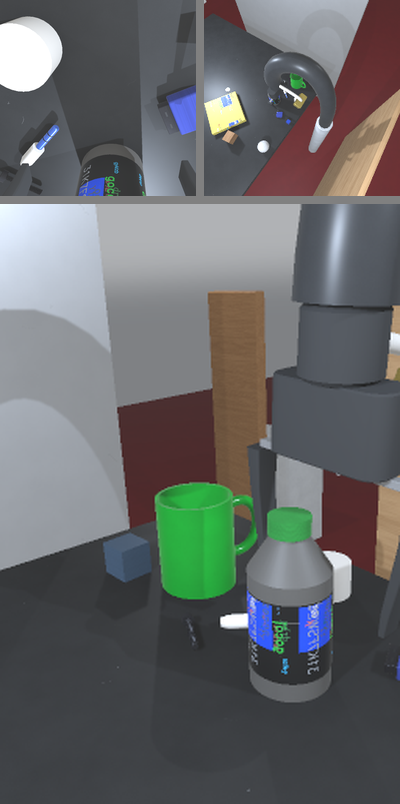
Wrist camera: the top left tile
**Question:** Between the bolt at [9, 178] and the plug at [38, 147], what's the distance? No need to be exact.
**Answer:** 5 centimeters

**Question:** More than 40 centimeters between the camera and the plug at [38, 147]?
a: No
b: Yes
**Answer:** a: No

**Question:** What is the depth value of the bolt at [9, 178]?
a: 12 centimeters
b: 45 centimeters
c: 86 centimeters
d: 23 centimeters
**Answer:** d: 23 centimeters

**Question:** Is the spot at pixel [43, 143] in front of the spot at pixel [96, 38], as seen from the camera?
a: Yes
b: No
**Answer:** b: No

